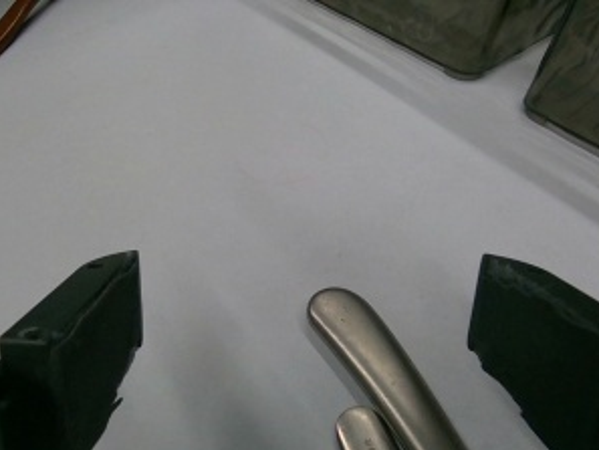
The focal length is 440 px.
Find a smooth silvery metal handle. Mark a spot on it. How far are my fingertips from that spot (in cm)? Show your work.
Where the fingertips would meet: at (296, 267), depth ≈ 11.2 cm
Smooth silvery metal handle: at (351, 329), depth ≈ 12.6 cm
Ahead = object depth - fingertip depth = 12.6 - 11.2 = 1.4 cm
Right of the fingertips ≈ 1.7 cm
Down from the fingertips ≈ 1.9 cm
Straight-line distance = √(ahead² + right² + down²) = √(1.4² + 1.7² + 1.9²) = 2.9 cm
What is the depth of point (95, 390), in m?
0.070
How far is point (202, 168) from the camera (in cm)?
17.7
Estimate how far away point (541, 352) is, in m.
0.074
